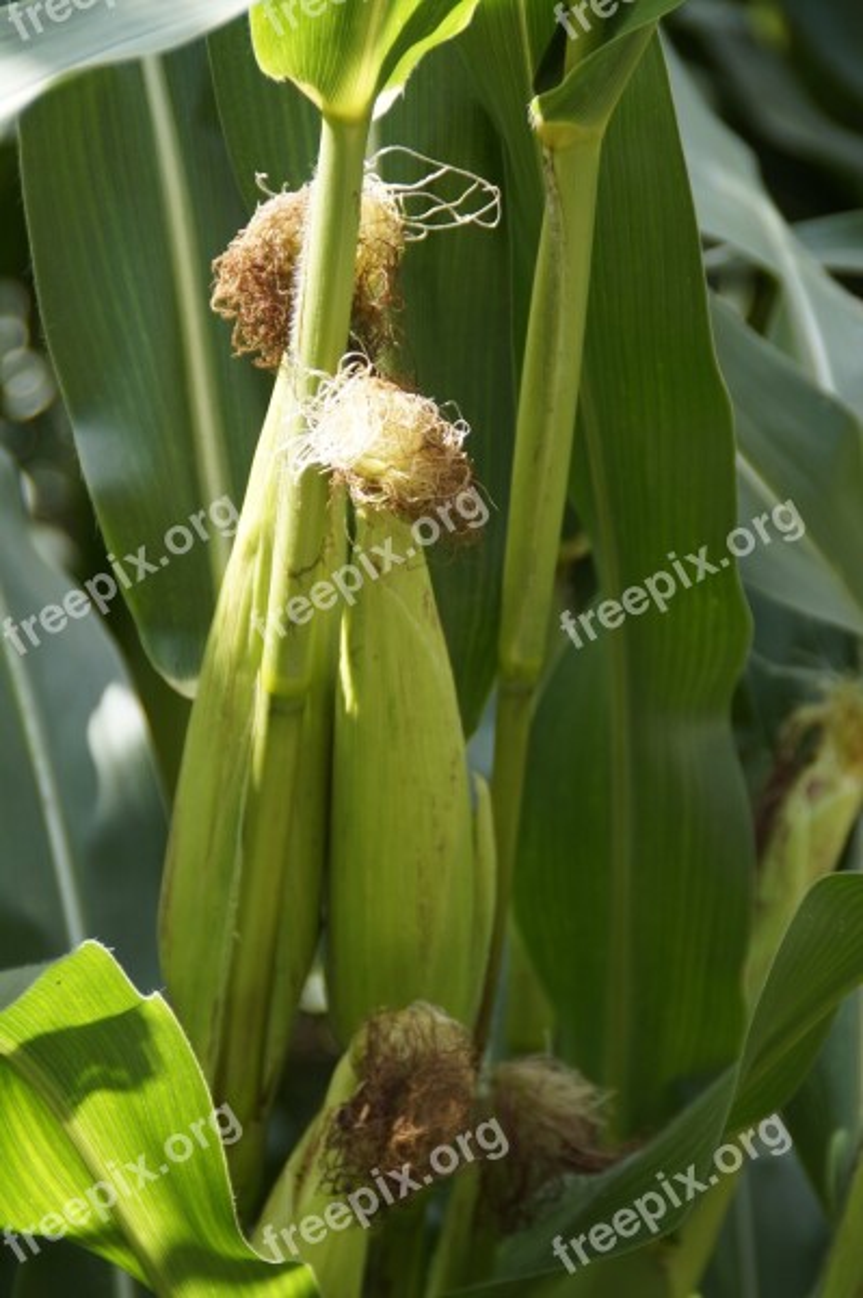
[INFO] the corn cob near (401, 805) vs the broad green leaf near (647, 671) closest: the corn cob
[INFO] point (626, 265) vs the green stem near (282, 587) closest: the green stem near (282, 587)
[INFO] point (323, 689) vs point (145, 327) closest: point (323, 689)
[INFO] line length the corn cob near (401, 805) to the broad green leaf near (647, 671): 0.8 ft
